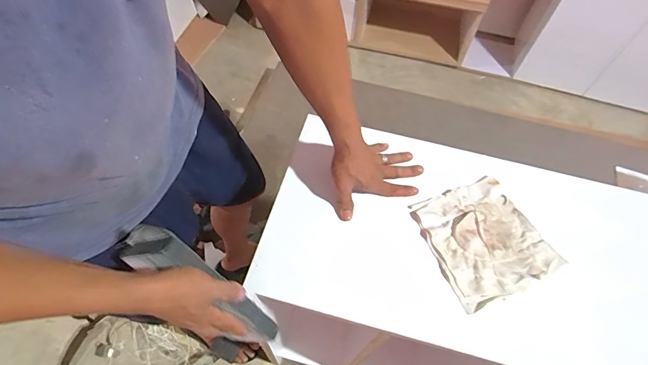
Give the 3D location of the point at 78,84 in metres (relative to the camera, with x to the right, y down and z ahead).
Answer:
(-0.149, -0.060, 0.225)

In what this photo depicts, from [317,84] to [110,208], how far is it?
26.5cm

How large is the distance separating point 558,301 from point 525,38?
4.593 feet

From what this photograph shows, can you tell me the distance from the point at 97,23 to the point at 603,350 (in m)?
1.17

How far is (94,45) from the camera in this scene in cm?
22.1

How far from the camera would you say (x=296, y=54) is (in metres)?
0.38

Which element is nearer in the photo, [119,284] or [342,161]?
[119,284]

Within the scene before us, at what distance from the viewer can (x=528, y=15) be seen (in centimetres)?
183.6

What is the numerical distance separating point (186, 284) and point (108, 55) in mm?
235

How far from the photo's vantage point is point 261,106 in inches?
62.97

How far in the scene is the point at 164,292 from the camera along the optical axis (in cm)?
36.2

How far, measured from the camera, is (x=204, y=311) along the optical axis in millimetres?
394

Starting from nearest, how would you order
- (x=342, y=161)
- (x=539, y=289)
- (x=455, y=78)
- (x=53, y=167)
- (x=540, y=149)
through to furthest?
(x=53, y=167) < (x=342, y=161) < (x=539, y=289) < (x=540, y=149) < (x=455, y=78)

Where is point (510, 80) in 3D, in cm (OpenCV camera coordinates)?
(91.7, -50.1, 182.0)

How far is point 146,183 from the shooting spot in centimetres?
43.2

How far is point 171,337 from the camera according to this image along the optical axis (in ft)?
3.60

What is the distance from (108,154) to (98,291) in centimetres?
12.3

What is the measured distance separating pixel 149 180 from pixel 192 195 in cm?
13.9

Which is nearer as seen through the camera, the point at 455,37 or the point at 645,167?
the point at 645,167

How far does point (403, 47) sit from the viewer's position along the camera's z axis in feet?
6.30

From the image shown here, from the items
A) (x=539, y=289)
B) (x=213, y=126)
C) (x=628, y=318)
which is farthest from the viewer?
(x=539, y=289)

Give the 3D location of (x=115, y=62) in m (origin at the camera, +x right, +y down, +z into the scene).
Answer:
(-0.135, -0.078, 0.240)

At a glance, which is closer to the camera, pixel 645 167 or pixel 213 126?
pixel 213 126
